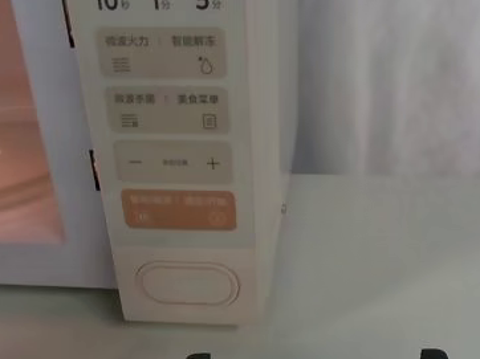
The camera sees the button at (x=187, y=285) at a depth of 29.0cm.
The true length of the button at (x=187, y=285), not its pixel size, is 5.7cm.
